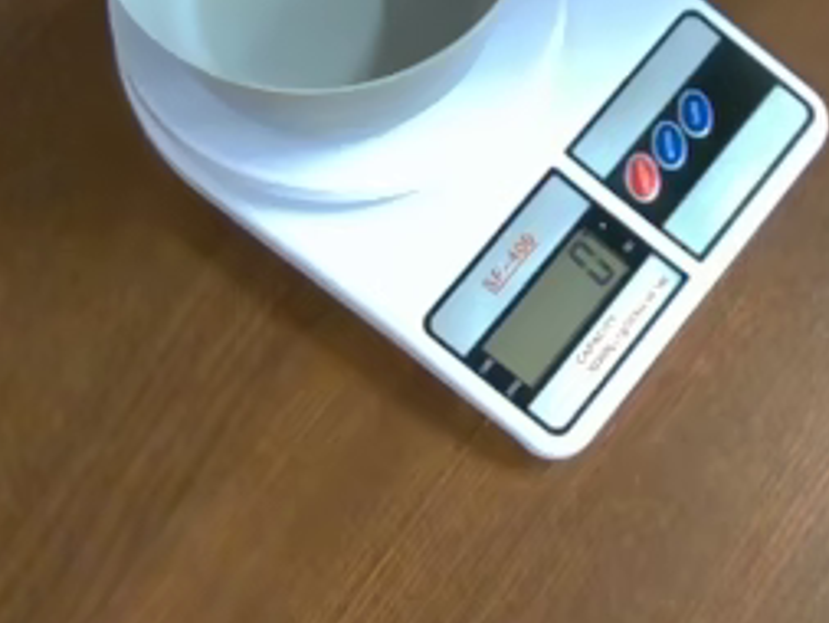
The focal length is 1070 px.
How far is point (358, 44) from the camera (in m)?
0.322
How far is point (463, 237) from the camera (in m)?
0.330
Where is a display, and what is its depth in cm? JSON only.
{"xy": [581, 280], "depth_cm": 33.2}
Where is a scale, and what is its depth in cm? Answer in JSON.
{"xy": [522, 227], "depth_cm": 33.2}
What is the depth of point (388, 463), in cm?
33.8
